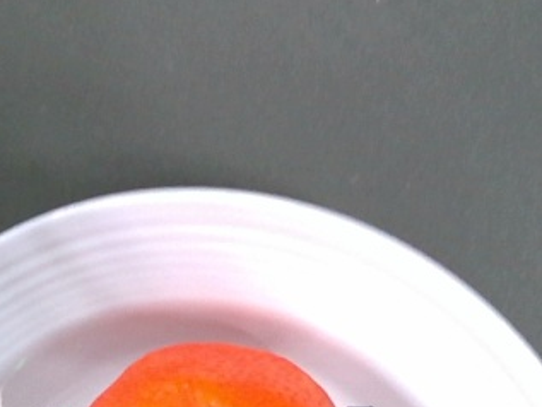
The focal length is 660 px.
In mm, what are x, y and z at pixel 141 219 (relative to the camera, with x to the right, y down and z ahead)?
(-33, 4, 169)

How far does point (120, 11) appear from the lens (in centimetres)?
20.0

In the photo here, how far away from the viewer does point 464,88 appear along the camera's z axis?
194 millimetres

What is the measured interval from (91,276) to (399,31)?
0.365ft

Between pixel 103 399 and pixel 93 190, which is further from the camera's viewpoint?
pixel 93 190

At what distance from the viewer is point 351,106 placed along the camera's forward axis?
0.196 meters

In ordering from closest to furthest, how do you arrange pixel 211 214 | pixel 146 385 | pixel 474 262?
pixel 146 385 → pixel 211 214 → pixel 474 262

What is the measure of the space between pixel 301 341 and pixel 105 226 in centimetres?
5.9

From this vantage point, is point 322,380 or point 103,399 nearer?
point 103,399

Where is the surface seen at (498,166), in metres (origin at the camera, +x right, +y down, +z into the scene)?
(0.065, -0.011, 0.193)

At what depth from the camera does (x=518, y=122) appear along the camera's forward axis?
19.3 centimetres

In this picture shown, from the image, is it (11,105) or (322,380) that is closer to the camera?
(322,380)

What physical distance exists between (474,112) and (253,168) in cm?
6.6

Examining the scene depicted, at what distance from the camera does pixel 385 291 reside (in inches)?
6.49

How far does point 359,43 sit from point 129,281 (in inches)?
3.74

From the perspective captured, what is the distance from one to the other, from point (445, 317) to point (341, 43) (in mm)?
85

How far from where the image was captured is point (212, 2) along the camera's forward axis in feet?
0.651

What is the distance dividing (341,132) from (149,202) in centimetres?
6.3

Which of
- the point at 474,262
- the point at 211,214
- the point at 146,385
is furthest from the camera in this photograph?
the point at 474,262

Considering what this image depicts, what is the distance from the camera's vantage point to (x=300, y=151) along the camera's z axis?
19.8 cm

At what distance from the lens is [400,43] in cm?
19.5

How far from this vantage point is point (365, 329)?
16.7 centimetres

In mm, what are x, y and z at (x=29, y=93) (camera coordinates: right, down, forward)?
(-75, -34, 203)
